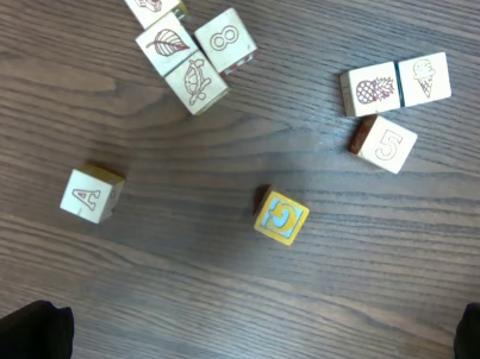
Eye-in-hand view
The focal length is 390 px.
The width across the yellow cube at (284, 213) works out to 3.2 centimetres.
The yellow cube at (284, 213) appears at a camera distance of 26.5 centimetres.
